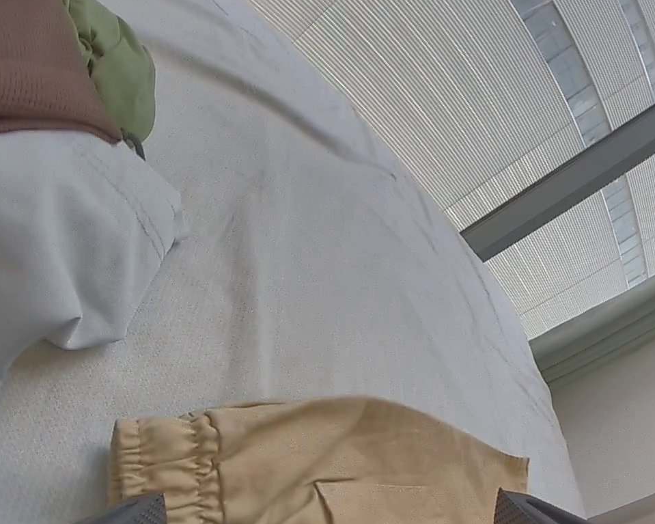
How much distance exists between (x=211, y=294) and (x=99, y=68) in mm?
138

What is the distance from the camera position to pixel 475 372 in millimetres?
471

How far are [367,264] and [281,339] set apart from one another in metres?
0.18

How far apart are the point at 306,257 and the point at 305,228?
0.04m

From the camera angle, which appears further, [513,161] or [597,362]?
[597,362]

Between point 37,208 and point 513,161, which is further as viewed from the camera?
point 513,161

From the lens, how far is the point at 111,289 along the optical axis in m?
0.12

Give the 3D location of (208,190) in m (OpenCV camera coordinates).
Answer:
(-0.081, -0.050, 0.239)

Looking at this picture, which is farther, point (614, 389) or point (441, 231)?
point (614, 389)

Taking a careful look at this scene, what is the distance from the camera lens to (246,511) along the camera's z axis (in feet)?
0.31

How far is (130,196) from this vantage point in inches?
5.46

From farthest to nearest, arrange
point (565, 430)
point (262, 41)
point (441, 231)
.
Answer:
point (565, 430) → point (441, 231) → point (262, 41)

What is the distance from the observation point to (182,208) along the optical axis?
0.688ft

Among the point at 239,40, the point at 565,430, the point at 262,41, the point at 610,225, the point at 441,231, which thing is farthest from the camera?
the point at 565,430

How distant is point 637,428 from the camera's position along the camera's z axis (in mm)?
1314

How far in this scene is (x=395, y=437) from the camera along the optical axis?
19.0cm

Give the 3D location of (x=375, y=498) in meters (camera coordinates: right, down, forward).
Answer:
(0.025, 0.118, 0.152)

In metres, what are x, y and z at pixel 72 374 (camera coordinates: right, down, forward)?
(-0.095, 0.038, 0.109)

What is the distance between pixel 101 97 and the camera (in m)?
0.16

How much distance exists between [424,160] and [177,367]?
4.145 feet

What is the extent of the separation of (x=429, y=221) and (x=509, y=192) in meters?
0.74

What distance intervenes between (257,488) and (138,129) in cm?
19.6

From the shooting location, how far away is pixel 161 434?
9.1 centimetres
